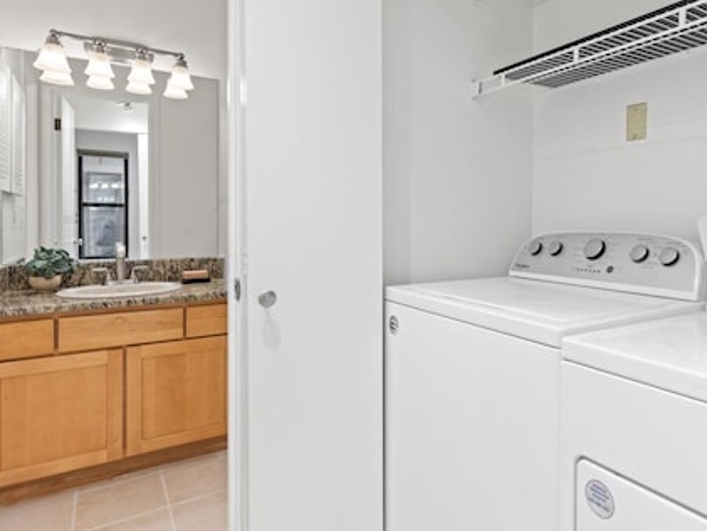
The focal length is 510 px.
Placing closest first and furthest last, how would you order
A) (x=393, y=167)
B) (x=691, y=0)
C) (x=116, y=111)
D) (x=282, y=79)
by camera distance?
(x=691, y=0), (x=282, y=79), (x=393, y=167), (x=116, y=111)

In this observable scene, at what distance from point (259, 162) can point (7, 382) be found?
1.72m

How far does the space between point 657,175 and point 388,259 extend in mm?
871

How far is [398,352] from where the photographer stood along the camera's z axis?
1507 mm

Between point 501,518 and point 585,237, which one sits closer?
point 501,518

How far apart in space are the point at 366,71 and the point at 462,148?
17.7 inches

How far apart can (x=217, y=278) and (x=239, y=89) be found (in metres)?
2.04

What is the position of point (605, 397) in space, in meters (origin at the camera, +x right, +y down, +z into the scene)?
(0.43, 0.22, 0.83)

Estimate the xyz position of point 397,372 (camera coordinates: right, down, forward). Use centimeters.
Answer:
(13, 31, 152)

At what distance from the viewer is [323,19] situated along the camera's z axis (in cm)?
141

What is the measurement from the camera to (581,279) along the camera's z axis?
145 cm

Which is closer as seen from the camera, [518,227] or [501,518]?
[501,518]

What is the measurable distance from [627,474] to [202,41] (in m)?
3.26

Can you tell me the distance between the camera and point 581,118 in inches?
65.6

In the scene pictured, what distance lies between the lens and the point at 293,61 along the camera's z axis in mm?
1379

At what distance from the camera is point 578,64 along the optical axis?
4.45 ft

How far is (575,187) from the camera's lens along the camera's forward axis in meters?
1.71

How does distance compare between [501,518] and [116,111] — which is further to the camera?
[116,111]

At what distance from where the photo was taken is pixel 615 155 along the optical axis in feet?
5.17

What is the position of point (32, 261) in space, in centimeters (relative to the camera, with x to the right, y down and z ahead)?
(-156, -3, 280)

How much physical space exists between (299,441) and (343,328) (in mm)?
326

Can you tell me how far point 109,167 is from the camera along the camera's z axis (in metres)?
3.13

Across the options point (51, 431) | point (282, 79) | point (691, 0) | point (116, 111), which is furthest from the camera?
point (116, 111)
